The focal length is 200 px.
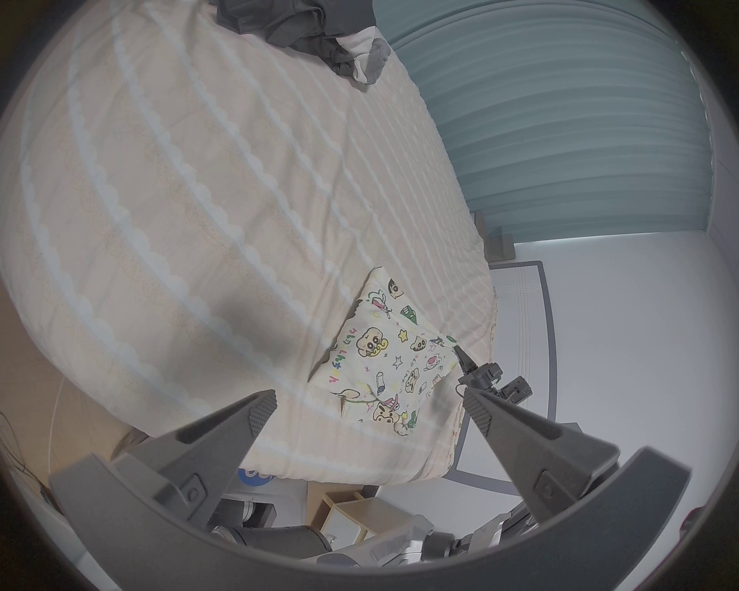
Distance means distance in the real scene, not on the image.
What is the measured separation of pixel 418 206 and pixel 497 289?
1.099 meters

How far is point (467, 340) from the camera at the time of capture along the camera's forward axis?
0.705 metres

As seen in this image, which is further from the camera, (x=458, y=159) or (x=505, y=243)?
(x=505, y=243)

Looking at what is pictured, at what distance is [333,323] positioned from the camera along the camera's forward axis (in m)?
0.278

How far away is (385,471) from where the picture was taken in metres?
0.360

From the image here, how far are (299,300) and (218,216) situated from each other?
0.437ft

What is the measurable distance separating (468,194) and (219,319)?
1.736 m

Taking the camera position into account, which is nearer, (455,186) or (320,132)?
(320,132)

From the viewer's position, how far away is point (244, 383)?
0.180 meters

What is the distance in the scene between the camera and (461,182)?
131.3cm

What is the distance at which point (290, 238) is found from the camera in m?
0.234

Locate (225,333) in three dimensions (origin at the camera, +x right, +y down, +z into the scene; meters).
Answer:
(-0.143, 0.037, 0.171)

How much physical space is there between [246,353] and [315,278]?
12.6cm

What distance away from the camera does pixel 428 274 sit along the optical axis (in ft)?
1.808

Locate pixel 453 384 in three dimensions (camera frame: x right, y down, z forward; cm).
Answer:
(30.0, 31.7, 64.0)

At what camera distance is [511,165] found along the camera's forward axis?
1.037 m

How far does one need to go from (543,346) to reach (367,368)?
3.825ft

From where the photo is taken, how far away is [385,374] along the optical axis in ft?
0.929

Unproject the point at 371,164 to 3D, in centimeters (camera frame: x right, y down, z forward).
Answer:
(0.6, -27.7, 37.4)

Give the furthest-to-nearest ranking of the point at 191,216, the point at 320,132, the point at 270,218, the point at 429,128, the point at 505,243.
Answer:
the point at 505,243 → the point at 429,128 → the point at 320,132 → the point at 270,218 → the point at 191,216

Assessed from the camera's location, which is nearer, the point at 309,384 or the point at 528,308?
the point at 309,384

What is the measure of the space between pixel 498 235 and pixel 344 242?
1.688 meters

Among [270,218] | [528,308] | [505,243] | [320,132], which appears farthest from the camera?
[505,243]
